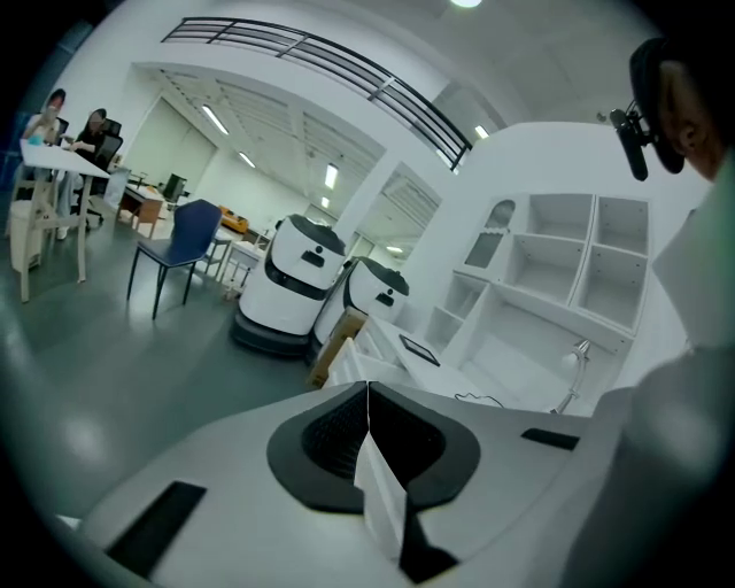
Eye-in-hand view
I'm wondering how far pixel [466, 247] is from pixel [329, 227].
A: 1.60 metres
B: 2.75 metres
C: 0.93 metres
C
From the camera, how far is pixel [504, 378]?
A: 1.39 metres
B: 0.71 metres
B
Does the camera see pixel [439, 260] from a shorter distance than pixel [399, 176]?
A: Yes
B: No
A
Find the distance between pixel [466, 247] and the camera.
A: 2.12 metres
B: 1.02 metres
B
So is pixel [449, 191] further from the camera than 1 metre, would you say?
A: Yes
B: No
A
Depth comparison between pixel [329, 227] and pixel [419, 285]: which is farther?
A: pixel [419, 285]
B: pixel [329, 227]
A
